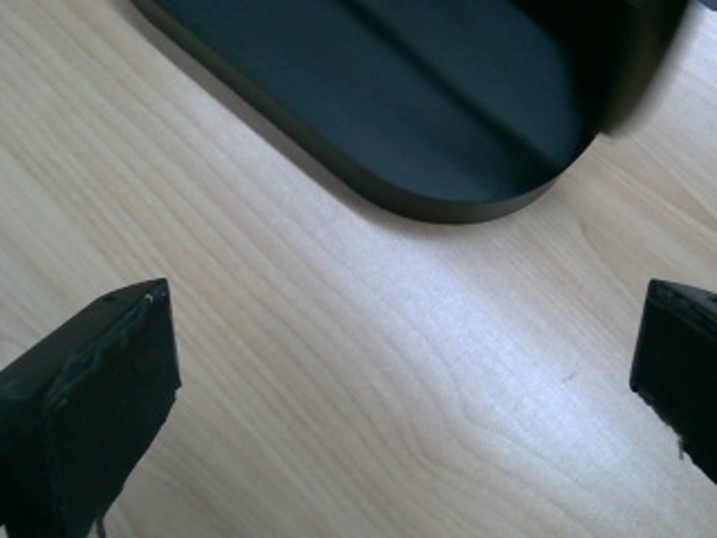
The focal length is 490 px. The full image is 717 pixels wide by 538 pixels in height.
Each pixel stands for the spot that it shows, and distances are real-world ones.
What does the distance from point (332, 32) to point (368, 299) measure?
0.150 metres

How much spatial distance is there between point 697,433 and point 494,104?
0.215 meters

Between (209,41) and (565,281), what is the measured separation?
21.5 cm

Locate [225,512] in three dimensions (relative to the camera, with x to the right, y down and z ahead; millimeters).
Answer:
(-56, 101, 202)

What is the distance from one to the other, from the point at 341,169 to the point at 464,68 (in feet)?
0.309

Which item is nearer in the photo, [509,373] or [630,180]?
[509,373]

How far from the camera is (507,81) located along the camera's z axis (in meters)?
0.262

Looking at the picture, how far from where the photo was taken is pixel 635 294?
0.769 ft

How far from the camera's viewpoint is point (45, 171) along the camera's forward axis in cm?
24.0

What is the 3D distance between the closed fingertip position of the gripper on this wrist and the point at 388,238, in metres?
0.126

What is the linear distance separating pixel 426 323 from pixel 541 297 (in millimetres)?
57

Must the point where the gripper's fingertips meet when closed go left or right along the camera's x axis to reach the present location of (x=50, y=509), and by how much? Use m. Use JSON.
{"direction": "left", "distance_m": 0.047}

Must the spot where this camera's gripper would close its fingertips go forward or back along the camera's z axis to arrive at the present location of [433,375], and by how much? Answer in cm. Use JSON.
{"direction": "forward", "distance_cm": 10.8}

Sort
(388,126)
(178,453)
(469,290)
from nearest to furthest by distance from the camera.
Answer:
(178,453) < (469,290) < (388,126)

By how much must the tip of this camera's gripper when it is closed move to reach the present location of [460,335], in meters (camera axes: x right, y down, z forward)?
(0.038, 0.024, 0.113)

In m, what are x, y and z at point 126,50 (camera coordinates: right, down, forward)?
(-0.124, -0.117, 0.260)

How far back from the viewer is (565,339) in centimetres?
22.7

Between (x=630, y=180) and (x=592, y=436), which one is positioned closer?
(x=592, y=436)

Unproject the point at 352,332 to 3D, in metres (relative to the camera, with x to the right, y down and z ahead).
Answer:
(-0.003, 0.029, 0.224)

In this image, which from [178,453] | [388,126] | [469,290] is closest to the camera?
[178,453]

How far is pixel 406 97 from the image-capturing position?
257 mm

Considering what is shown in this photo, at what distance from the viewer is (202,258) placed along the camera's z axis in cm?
23.1

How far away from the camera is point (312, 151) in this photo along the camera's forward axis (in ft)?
0.796

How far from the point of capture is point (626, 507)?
0.209 metres

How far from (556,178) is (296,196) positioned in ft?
0.414

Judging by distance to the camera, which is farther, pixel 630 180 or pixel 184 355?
pixel 630 180

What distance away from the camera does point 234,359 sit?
0.219 meters
